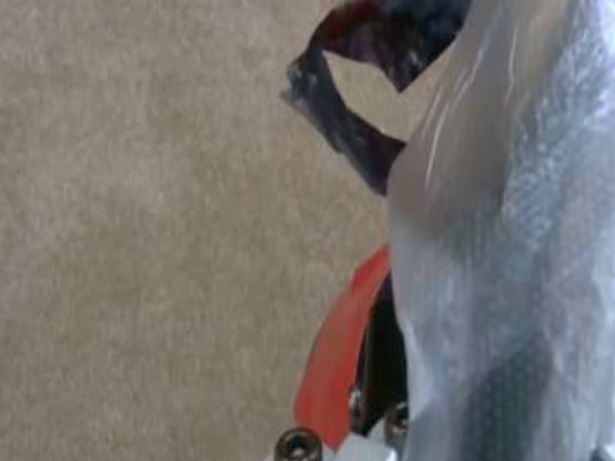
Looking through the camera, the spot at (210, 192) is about 578 millimeters away.
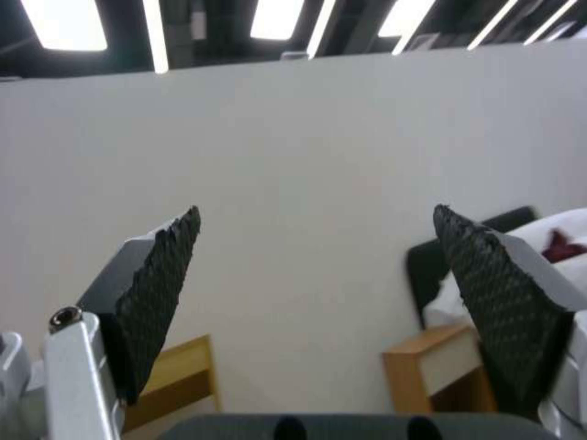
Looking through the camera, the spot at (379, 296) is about 2102 millimeters away.
